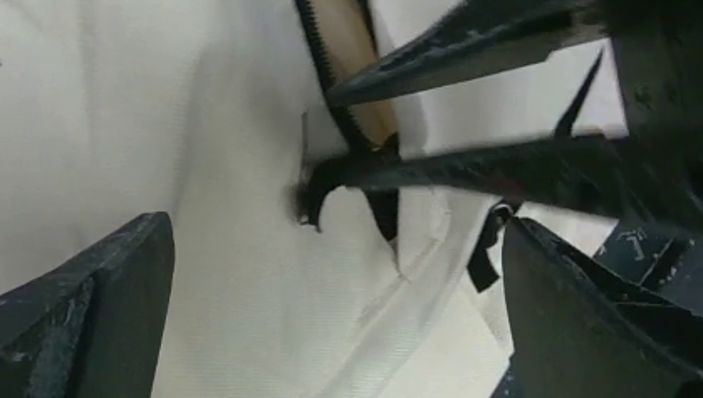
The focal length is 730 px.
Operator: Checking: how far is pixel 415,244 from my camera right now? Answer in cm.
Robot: 25.4 cm.
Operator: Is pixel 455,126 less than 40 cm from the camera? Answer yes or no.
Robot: Yes.
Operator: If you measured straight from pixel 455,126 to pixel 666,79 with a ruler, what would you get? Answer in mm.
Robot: 101 mm.
